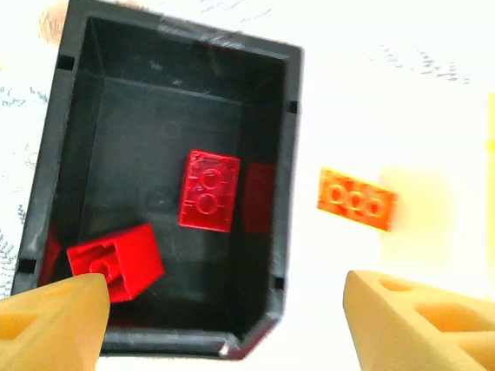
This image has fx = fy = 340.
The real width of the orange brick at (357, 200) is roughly 3.0 centimetres.
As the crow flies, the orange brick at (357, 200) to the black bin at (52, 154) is 20.4 centimetres.
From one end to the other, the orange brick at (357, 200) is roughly 6.1 centimetres.
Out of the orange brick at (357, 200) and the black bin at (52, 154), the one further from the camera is the orange brick.
